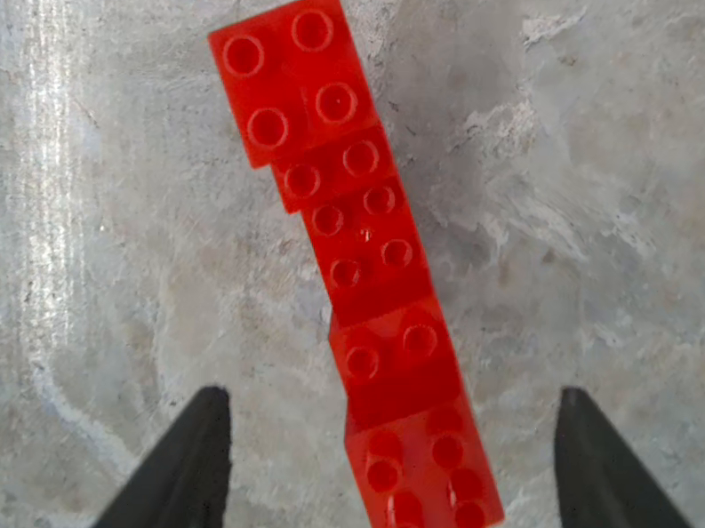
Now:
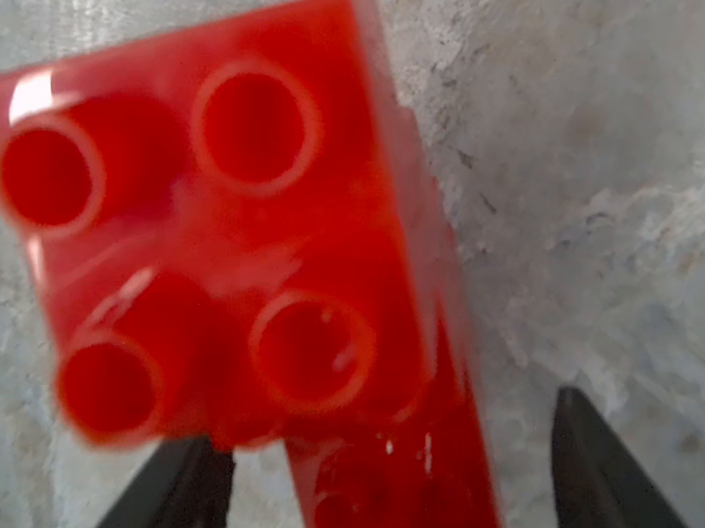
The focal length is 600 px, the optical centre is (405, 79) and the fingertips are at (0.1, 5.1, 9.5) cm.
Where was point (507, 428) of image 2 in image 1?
[441, 268]
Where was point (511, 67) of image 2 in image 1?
[412, 49]
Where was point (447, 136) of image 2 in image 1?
[382, 94]
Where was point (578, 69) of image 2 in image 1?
[448, 46]
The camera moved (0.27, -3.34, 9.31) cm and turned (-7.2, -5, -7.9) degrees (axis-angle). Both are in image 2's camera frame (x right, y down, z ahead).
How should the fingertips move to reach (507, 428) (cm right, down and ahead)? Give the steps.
Match in image 1: (441, 268)
Lens distortion: small
Without the rotation = (441, 268) rotated by (7.2, 5, 7.9) degrees = (471, 196)
Parallax in y = 196 − 428 = -232 px
Pixels from centre = 196 − 79 = 117 px
Depth = (focal length × move down − pixels from centre × move ahead) / parallax = (600 × (-3.34) − 117 × 9.31) / (-232) = (-2004 − 1089.27) / (-232) = -3093.27 / (-232) = 13.3 cm
Right of the camera ≈ 2.3 cm
Down from the camera ≈ 7.2 cm
Offset = (right, down, depth) − fingertips = (2.3, 7.2, 13.3) − (0.1, 5.1, 9.5) = (2.2, 2.1, 3.8) cm
Between the fingers? no
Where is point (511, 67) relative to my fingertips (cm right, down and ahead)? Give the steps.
Match in image 1: (412, 49)
Lens distortion: small
Without the rotation = (412, 49) rotated by (7.2, 5, 7.9) degrees = (474, -23)
Parallax in y = -23 − 67 = -90 px
Pixels from centre = -23 − 79 = -102 px
Depth = (focal length × move down − pixels from centre × move ahead) / parallax = (600 × (-3.34) − (-102) × 9.31) / (-90) = (-2004 − (-949.62)) / (-90) = -1054.38 / (-90) = 11.7 cm
Right of the camera = (x − centre x) × depth / focal length = (511 − 405) × 11.7 / 600 = 2.1 cm
Down from the camera = (y − centre y) × depth / focal length = (67 − 79) × 11.7 / 600 = -0.2 cm
Offset = (right, down, depth) − fingertips = (2.1, -0.2, 11.7) − (0.1, 5.1, 9.5) = (2.0, -5.3, 2.2) cm
Between the fingers? no
